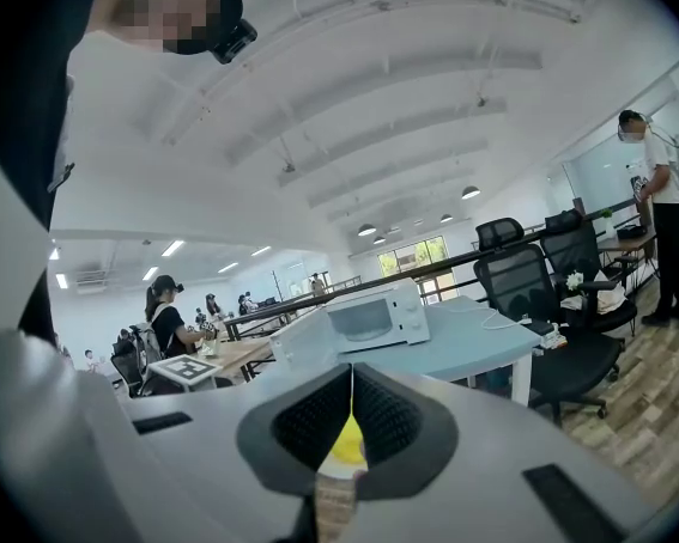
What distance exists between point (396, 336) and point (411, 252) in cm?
538.1

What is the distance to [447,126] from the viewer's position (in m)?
2.885

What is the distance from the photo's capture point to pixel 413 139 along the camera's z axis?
330.6cm

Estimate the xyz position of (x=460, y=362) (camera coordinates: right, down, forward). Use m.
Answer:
(0.371, 0.285, 0.453)

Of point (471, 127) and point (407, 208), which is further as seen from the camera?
point (407, 208)

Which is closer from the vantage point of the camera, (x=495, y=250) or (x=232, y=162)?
(x=495, y=250)

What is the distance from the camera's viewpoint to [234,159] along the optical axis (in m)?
2.622

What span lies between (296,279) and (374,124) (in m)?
4.376

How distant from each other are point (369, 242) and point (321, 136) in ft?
12.045

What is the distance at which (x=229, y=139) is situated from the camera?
7.359 ft

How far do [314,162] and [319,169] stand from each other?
0.204 m

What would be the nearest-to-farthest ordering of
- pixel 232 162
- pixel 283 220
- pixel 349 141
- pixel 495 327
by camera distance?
pixel 495 327 < pixel 232 162 < pixel 349 141 < pixel 283 220

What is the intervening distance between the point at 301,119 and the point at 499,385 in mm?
3767

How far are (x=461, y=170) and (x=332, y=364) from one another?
20.225ft

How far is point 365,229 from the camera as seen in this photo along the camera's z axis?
4.708 meters

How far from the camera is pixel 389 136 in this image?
121.91 inches

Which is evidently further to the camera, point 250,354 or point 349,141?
point 349,141

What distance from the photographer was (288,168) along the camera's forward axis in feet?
7.934

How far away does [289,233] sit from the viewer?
4218 millimetres

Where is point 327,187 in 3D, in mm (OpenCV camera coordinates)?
(-347, -2310, 4711)

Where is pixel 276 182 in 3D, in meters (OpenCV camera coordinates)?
(-1.487, -2.063, 3.882)

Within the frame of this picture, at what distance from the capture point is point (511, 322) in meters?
0.516

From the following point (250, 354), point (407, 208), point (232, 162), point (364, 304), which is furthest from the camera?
point (407, 208)
